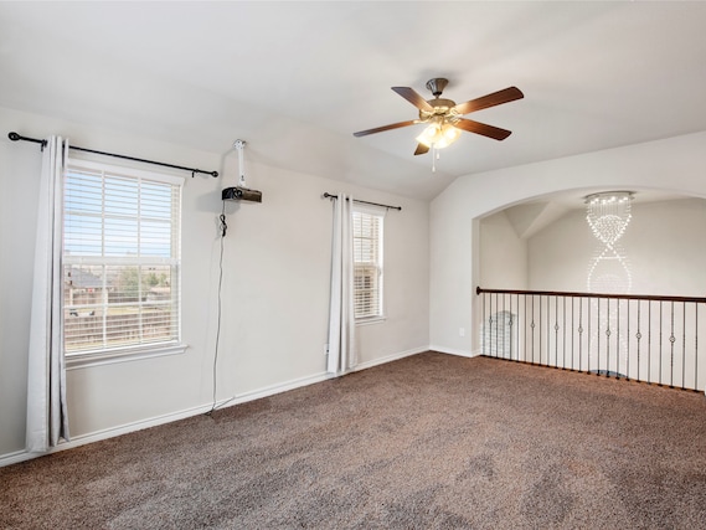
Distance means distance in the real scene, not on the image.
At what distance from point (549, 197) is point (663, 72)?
250 cm

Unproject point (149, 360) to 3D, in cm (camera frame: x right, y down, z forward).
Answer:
(-171, 80, 315)

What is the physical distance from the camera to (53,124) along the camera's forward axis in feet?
8.91

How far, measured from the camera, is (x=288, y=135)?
3673mm

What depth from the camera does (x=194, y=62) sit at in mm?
2540

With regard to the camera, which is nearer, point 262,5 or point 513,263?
point 262,5

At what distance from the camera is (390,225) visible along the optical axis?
213 inches

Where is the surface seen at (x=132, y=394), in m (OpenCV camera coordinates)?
(-1.80, 1.05, 3.05)

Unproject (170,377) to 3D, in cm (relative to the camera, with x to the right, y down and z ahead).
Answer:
(-159, 98, 327)

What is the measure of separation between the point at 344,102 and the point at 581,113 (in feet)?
7.10

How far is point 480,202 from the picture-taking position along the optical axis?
543cm

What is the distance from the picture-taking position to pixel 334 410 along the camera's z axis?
3550 mm

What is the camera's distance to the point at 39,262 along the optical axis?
100 inches

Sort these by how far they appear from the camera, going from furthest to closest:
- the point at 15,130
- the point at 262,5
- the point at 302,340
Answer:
the point at 302,340, the point at 15,130, the point at 262,5

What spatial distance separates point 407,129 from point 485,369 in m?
3.17

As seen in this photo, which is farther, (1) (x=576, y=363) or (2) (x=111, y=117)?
(1) (x=576, y=363)

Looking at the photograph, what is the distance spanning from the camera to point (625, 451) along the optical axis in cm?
274

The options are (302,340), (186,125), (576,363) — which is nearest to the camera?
(186,125)

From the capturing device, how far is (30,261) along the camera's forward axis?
2.62 metres

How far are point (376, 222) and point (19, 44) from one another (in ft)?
12.9

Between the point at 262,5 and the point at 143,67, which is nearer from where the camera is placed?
the point at 262,5

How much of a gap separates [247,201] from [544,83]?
2.65m

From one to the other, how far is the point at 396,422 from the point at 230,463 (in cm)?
140
